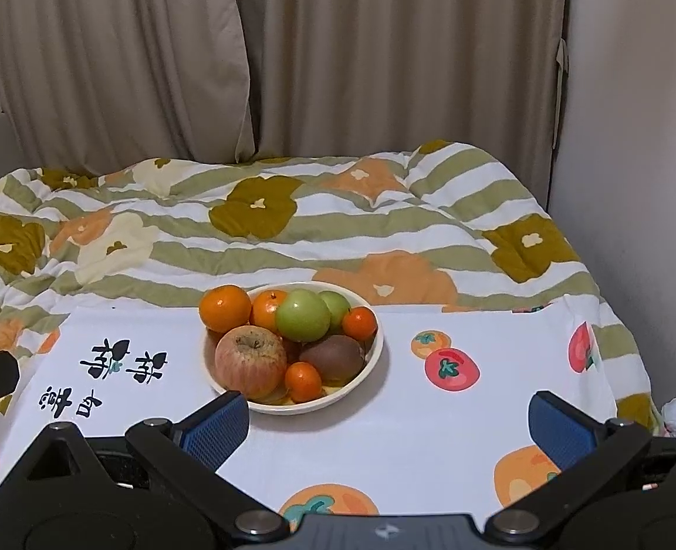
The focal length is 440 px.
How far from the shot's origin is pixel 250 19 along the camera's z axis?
1.19 meters

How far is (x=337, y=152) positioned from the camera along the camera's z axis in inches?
59.33

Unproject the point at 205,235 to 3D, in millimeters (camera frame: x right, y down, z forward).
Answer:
(-342, -103, 1086)

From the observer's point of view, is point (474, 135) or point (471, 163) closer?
point (471, 163)

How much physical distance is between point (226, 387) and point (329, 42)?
120.3 cm

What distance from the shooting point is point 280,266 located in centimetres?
95.0

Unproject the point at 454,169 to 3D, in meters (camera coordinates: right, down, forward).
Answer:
(0.322, -0.299, 1.175)

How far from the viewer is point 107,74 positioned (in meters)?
1.30

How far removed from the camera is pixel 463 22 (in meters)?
1.21

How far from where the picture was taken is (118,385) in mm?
458

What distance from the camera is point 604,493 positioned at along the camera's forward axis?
0.06 m

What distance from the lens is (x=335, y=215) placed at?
1026 mm

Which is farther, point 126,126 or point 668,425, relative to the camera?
point 126,126

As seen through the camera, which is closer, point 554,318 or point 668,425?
point 554,318

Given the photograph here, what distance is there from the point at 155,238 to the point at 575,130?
1288mm

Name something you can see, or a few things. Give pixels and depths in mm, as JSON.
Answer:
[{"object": "reddish apple", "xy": [250, 364], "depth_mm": 394}, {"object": "small tangerine", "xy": [303, 381], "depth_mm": 407}]

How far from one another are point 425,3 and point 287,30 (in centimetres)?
44.7

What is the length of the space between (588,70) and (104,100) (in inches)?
65.16
